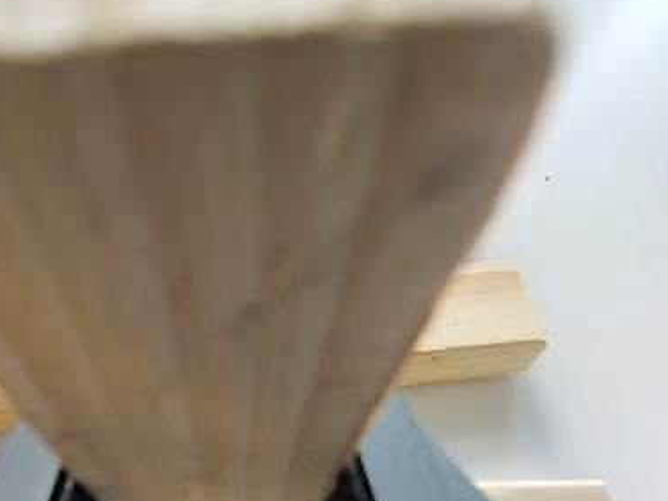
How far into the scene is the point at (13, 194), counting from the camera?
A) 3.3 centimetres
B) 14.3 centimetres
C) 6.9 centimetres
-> A
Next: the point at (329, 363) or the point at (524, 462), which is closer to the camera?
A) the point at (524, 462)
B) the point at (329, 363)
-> B
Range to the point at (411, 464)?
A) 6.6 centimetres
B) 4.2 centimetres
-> A
